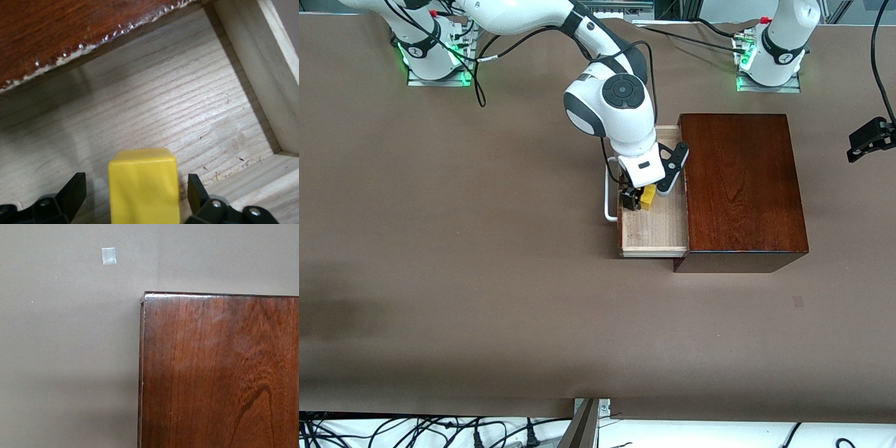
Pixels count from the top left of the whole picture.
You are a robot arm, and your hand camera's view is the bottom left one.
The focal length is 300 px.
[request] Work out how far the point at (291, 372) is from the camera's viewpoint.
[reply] about 38.3 cm
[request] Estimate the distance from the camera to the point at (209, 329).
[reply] about 37.0 cm
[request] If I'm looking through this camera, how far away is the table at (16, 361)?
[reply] about 56.3 cm
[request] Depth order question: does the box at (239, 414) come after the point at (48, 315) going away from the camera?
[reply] no
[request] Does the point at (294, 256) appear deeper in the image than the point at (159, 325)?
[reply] yes
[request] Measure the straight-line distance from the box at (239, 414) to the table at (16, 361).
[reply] about 41.8 cm
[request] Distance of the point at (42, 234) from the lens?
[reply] about 55.0 cm
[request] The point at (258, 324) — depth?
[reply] about 37.5 cm
